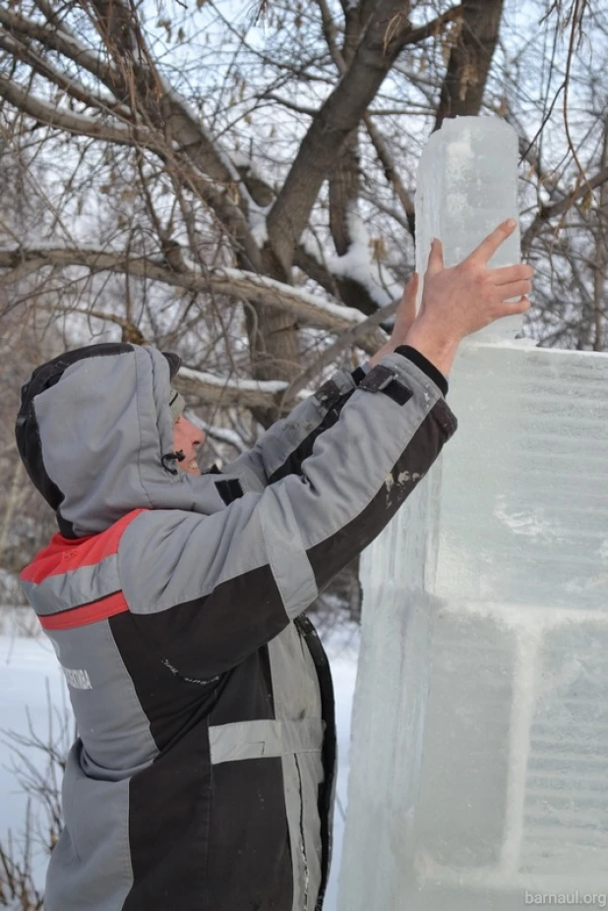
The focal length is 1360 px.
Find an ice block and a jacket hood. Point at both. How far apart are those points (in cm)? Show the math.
Ice block: at (468, 198), depth ≈ 208.7 cm
Jacket hood: at (106, 438), depth ≈ 196.6 cm
Gap in the image plane ≈ 65.6 cm
Depth gap = 208.7 - 196.6 = 12.1 cm
Total distance = √(gap in the image plane² + depth gap²) = √(65.6² + 12.1²) = 66.7 cm
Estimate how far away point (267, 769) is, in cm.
197.1
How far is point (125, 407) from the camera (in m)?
1.994
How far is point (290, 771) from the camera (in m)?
2.011
